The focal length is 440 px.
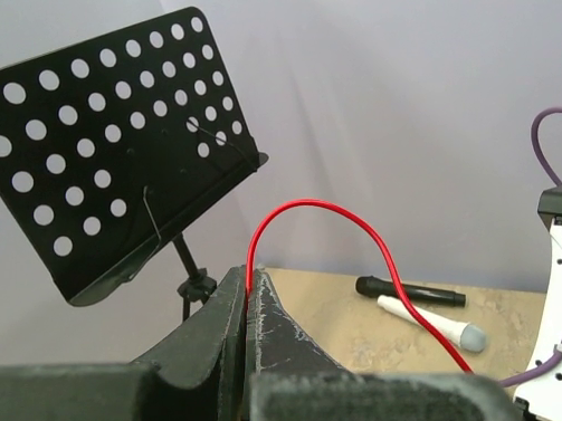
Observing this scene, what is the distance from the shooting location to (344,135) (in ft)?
3.023

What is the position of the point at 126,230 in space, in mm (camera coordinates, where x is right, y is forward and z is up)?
(-201, 563, -26)

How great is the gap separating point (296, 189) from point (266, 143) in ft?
0.440

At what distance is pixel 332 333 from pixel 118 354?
17.44 inches

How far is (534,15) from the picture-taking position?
656 millimetres

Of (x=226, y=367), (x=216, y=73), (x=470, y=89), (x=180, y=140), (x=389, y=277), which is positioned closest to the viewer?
(x=226, y=367)

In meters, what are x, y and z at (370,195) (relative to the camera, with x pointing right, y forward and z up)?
(0.199, 0.976, 0.033)

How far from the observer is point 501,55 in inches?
27.76

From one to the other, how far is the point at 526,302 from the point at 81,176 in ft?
2.767

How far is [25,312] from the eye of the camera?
2.329ft

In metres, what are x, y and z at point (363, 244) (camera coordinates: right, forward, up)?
(0.199, 1.058, -0.081)

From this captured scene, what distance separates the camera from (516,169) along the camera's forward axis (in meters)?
0.793

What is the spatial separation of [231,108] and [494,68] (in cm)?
44.0

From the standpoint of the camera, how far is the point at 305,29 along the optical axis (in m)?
0.834

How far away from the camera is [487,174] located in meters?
0.825

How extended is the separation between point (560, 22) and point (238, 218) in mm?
823

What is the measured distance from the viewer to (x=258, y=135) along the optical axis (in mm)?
1029

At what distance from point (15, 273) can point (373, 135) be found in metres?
0.699

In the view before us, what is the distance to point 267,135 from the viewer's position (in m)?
1.018

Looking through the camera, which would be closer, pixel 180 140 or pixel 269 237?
pixel 180 140

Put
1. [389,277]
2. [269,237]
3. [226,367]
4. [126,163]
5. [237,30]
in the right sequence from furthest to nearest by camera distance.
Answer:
[269,237], [389,277], [237,30], [126,163], [226,367]

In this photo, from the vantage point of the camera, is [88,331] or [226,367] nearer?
[226,367]

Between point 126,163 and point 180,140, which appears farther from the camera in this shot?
point 180,140
